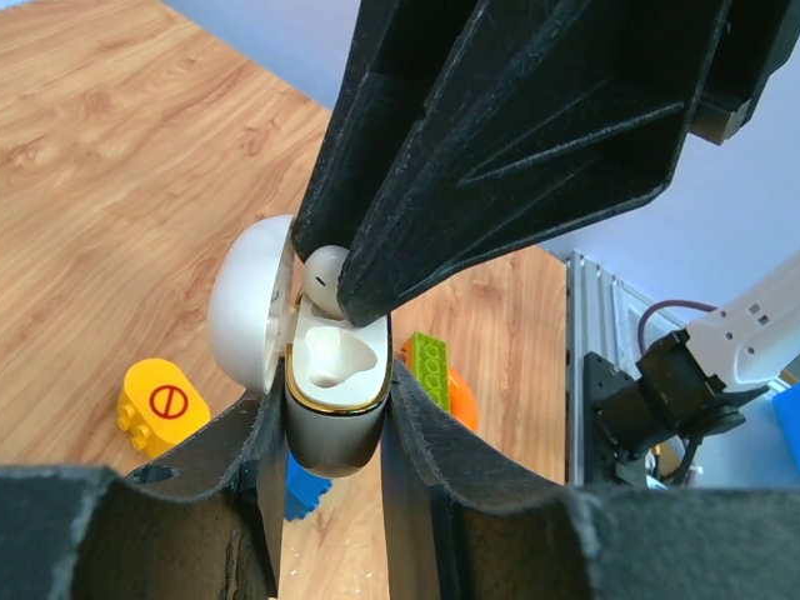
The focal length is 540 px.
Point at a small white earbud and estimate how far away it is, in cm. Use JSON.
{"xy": [324, 263], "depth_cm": 12.4}
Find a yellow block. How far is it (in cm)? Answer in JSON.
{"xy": [163, 409], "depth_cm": 33.5}
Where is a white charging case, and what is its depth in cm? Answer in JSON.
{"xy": [339, 353], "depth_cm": 11.5}
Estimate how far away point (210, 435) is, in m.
0.092
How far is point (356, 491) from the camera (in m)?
0.396
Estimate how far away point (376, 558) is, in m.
0.373
